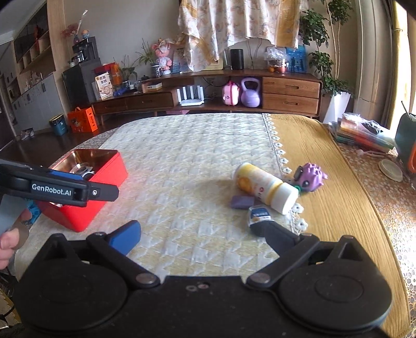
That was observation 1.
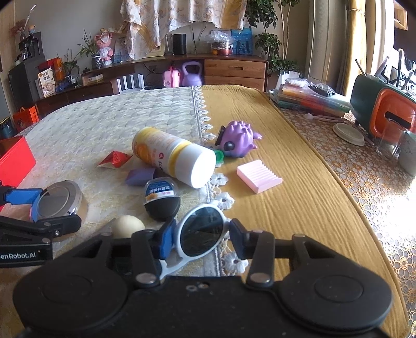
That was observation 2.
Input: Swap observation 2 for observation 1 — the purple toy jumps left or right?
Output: right
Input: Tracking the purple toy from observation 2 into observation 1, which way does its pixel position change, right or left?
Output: right
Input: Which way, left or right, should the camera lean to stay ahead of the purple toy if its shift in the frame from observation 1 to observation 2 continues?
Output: left
